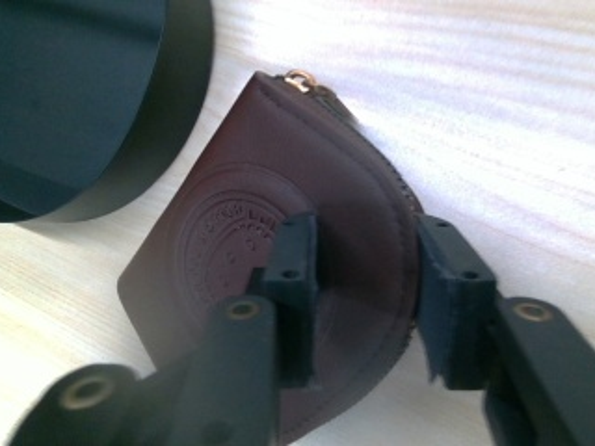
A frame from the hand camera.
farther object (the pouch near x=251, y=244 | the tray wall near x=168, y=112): the tray wall
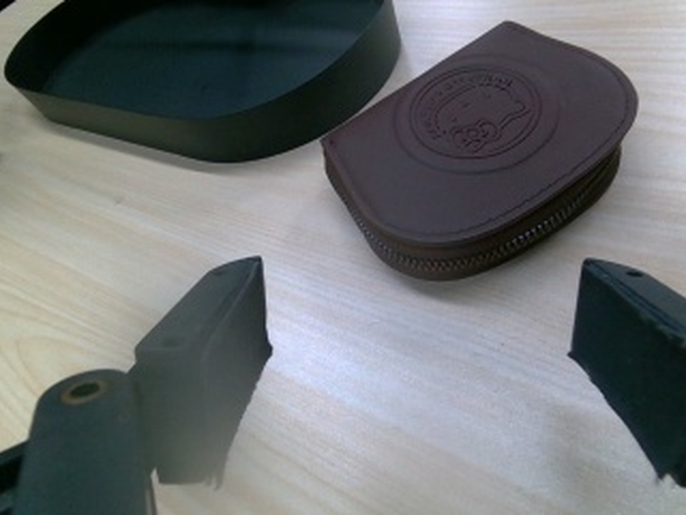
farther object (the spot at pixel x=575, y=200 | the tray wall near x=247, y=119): the tray wall near x=247, y=119
